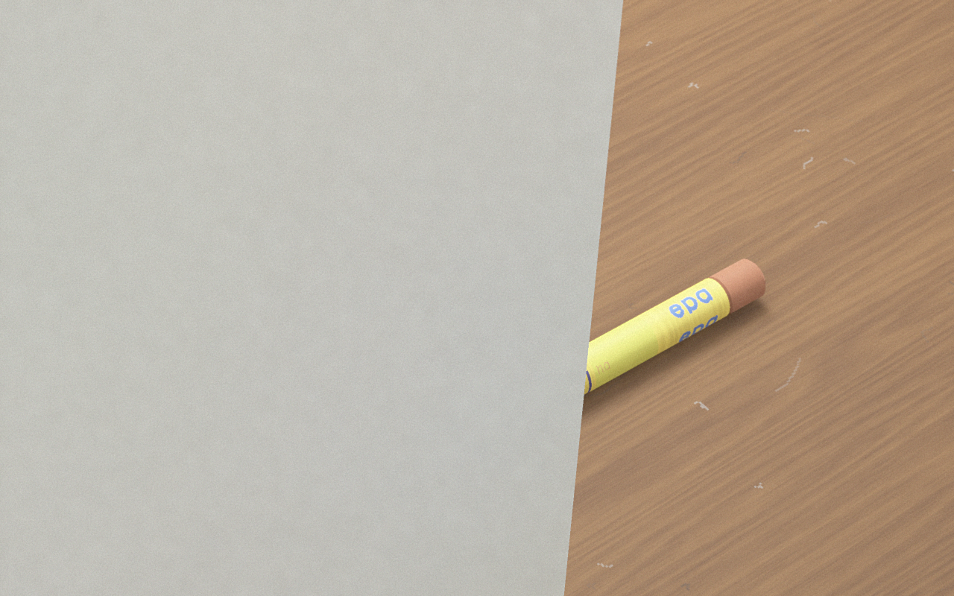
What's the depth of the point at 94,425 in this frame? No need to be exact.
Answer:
approximately 16 inches
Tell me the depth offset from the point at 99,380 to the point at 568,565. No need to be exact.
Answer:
approximately 13 inches
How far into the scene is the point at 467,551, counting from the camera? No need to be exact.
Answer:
approximately 21 inches
